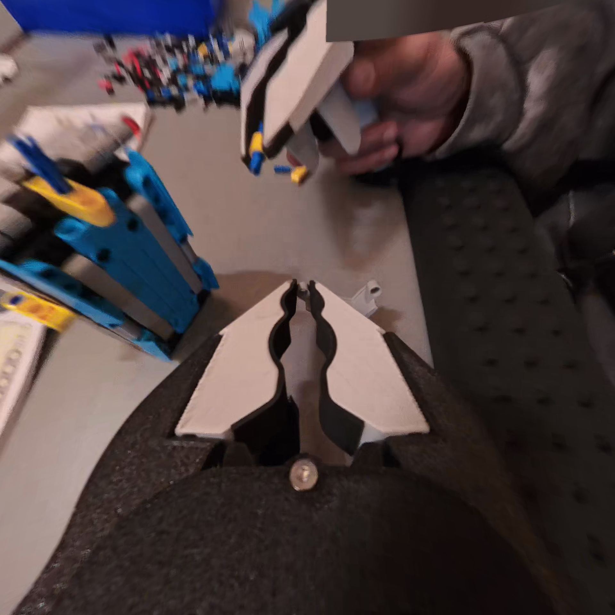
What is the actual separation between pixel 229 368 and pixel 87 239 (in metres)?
0.07

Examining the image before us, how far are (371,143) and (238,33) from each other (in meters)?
0.34

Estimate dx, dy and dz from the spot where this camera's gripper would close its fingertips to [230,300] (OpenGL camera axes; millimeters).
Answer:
(-57, -9, -37)

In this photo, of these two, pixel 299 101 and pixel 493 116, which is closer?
pixel 299 101

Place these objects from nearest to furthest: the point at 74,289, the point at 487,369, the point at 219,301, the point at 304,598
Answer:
the point at 304,598, the point at 74,289, the point at 487,369, the point at 219,301

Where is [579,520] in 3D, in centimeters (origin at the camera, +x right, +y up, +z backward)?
(12.6, -9.9, -12.0)

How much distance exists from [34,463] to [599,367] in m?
0.33

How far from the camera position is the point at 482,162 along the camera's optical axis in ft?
0.79

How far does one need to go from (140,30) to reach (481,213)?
52.6 cm

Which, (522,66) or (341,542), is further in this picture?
(522,66)

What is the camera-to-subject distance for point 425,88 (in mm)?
173

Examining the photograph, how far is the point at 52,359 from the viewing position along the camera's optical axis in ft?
0.55

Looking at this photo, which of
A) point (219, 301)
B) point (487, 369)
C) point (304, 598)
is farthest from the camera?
point (219, 301)

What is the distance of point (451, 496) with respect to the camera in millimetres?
49

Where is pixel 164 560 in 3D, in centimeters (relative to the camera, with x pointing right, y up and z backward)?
(-2.3, -4.0, -4.1)

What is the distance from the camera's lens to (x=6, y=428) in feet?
0.49

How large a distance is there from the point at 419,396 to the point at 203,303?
0.16m

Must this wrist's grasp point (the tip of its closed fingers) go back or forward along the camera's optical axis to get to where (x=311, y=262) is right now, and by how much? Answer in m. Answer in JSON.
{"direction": "forward", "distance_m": 0.054}

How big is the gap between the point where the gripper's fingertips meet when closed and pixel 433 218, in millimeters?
128

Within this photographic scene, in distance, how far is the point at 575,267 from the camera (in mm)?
221

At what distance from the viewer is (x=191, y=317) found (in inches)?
6.42

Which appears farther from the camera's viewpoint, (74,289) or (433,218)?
(433,218)

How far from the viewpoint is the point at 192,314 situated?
0.16 meters

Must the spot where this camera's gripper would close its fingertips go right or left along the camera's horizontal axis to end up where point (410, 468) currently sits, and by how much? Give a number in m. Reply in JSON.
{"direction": "right", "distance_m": 0.022}

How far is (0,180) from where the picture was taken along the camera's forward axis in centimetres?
8.0

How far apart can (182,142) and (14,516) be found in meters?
0.31

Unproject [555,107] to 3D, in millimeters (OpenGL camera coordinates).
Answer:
(199, 160, -206)
